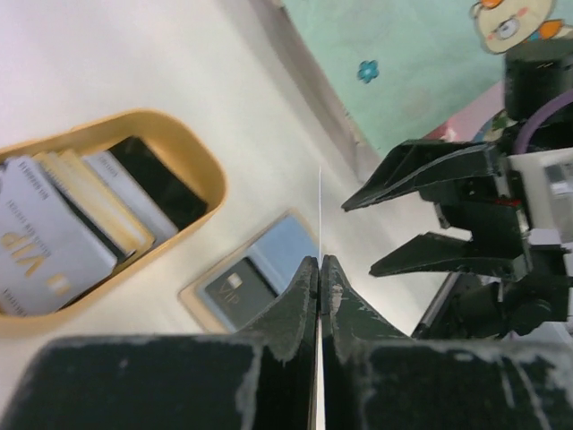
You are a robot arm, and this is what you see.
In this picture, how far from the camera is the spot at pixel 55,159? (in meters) 0.266 meters
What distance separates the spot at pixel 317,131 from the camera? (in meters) 0.513 meters
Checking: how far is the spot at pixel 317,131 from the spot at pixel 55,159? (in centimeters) 32.1 centimeters
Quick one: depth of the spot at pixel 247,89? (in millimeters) 468 millimeters
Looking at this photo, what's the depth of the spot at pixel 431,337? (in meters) 0.442 meters
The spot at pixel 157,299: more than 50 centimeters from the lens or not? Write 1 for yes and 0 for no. 0
